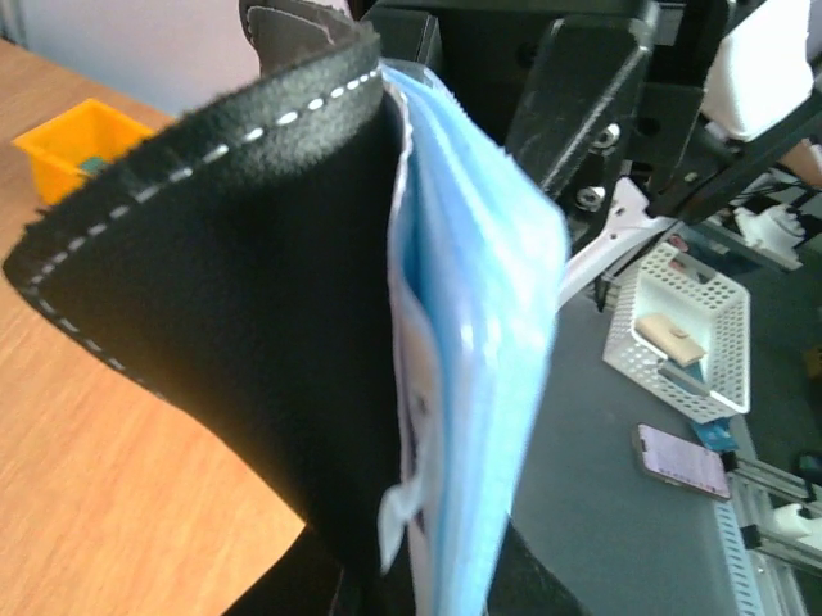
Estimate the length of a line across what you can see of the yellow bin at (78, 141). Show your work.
Real size ≈ 12.3 cm
Opposite edges: (32, 173), (119, 113)
Size in pixels = √((119 − 32)² + (173 − 113)²) = 106 px
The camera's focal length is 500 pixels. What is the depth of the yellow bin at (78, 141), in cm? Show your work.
Depth = focal length × real size ÷ size in pixels = 500 × 12.3 ÷ 106 = 58.0 cm
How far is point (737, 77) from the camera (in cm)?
30.3
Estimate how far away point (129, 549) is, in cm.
42.8
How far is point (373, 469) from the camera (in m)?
0.06
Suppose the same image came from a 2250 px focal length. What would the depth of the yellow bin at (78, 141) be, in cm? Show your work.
Depth = focal length × real size ÷ size in pixels = 2250 × 12.3 ÷ 106 = 261.1 cm
